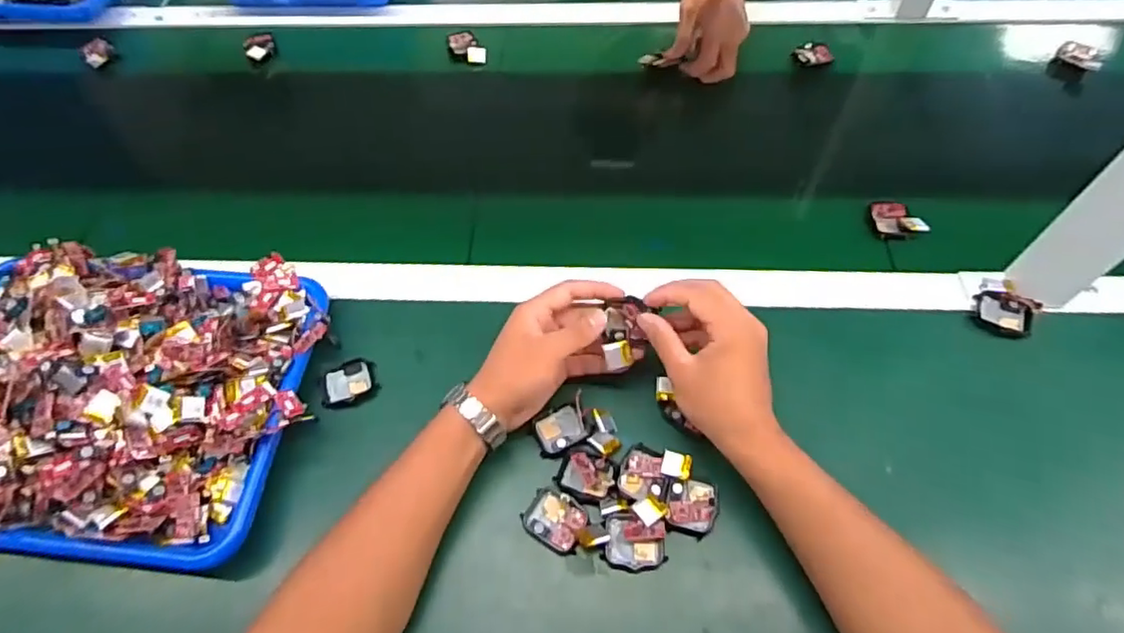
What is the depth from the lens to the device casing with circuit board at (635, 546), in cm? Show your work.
Edge pixels: (604, 547), (664, 547)
True span across the view ≈ 4.5 cm
Span in the image = 664 - 604 = 60 px
Focal length ≈ 600 px
Depth = focal length · true span / span in the image = 600 · 4.5 / 60 = 45.0 cm
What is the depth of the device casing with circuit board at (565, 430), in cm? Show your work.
Edge pixels: (538, 443), (585, 417)
True span across the view ≈ 4.4 cm
Span in the image = √((585 - 538)² + (443 - 417)²) = 54 px
Depth = focal length · true span / span in the image = 600 · 4.4 / 54 = 48.9 cm
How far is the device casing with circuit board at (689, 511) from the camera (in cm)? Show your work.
Edge pixels: (691, 479), (691, 534)
True span across the view ≈ 4.2 cm
Span in the image = 534 - 479 = 55 px
Depth = focal length · true span / span in the image = 600 · 4.2 / 55 = 45.8 cm
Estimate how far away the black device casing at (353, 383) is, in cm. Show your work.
Edge pixels: (323, 383), (376, 383)
True span across the view ≈ 4.6 cm
Span in the image = 376 - 323 = 53 px
Depth = focal length · true span / span in the image = 600 · 4.6 / 53 = 52.1 cm
